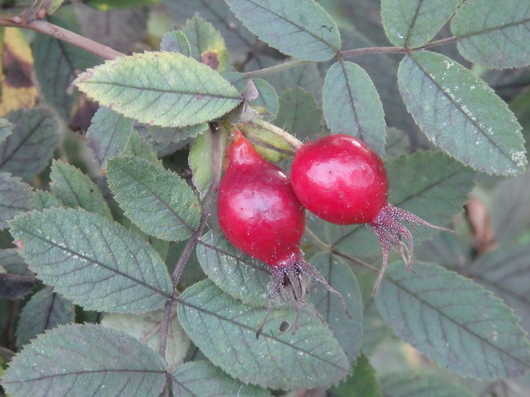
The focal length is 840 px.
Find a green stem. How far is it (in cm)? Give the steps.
Location: (279, 133)
Edges: (254, 118), (301, 146)
Apparent size = sqrt((301 - 254)^2 + (146 - 118)^2) = 55 px
Actual size: about 1.0 cm
Depth = focal length * actual size / apparent size = 840 * 1.0 / 55 = 15.3 cm
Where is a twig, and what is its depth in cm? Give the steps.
Location: (196, 232)
Edges: (158, 351), (216, 125)
Apparent size = sqrt((216 - 158)^2 + (351 - 125)^2) = 233 px
Actual size: about 4.5 cm
Depth = focal length * actual size / apparent size = 840 * 4.5 / 233 = 16.2 cm
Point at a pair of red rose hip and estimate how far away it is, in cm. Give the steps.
Location: (315, 189)
Edges: (217, 211), (432, 225)
Apparent size = sqrt((432 - 217)^2 + (225 - 211)^2) = 215 px
Actual size: about 3.9 cm
Depth = focal length * actual size / apparent size = 840 * 3.9 / 215 = 15.2 cm
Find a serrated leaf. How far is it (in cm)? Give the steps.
Location: (272, 343)
Edges: (178, 309), (345, 375)
Apparent size = sqrt((345 - 178)^2 + (375 - 309)^2) = 180 px
Actual size: about 3.4 cm
Depth = focal length * actual size / apparent size = 840 * 3.4 / 180 = 15.9 cm
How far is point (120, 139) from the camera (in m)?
0.162
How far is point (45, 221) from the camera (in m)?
0.156
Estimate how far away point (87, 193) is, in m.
0.172
